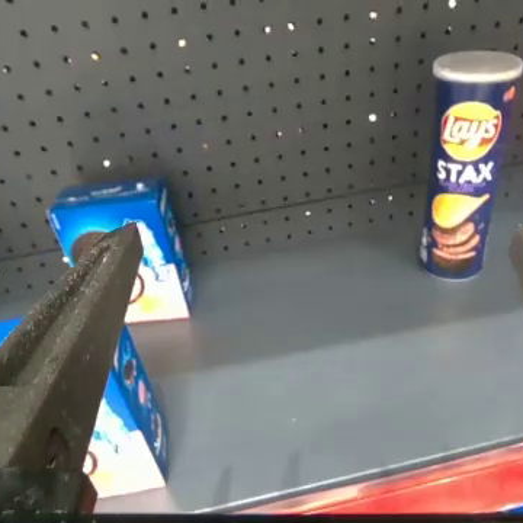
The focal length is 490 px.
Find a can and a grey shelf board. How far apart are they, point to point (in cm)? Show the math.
Can: at (477, 74), depth ~ 36.1 cm
Grey shelf board: at (350, 371), depth ~ 41.1 cm
Difference across the image ~ 24.7 cm
Depth difference = 41.1 - 36.1 = 5.0 cm
Distance = sqrt(difference across the image**2 + depth difference**2) = sqrt(24.7**2 + 5.0**2) = 25.2 cm
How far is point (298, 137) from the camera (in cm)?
48.2
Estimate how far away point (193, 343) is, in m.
0.456
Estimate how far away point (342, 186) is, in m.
0.526
